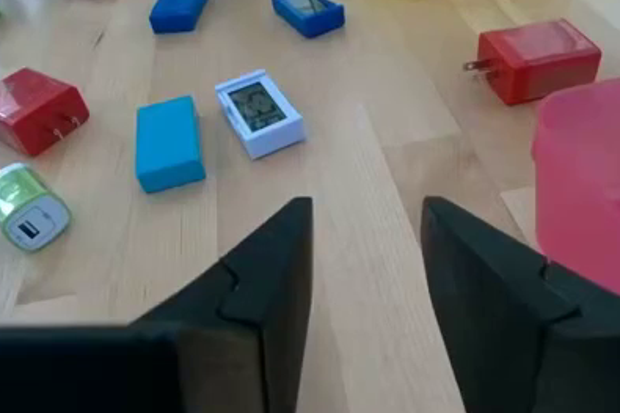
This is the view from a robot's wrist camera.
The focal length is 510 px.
Q1. Does the red plug adapter seen at 30,109 lie closer than 50 cm to the tips of the claw? Write 1 for yes and 0 for no.
A1. 1

Q2. How far to the left or right of where the gripper is pointing is the digital display seen at 253,101? A rough figure will do.
A2. 5 cm left

Q3. sideways offset the block seen at 168,153 vs gripper
A rough figure will do.
A3. 10 cm left

Q4. How far must the end effector move forward until its tips are level with the digital display seen at 253,101? A rough figure will do.
A4. 20 cm

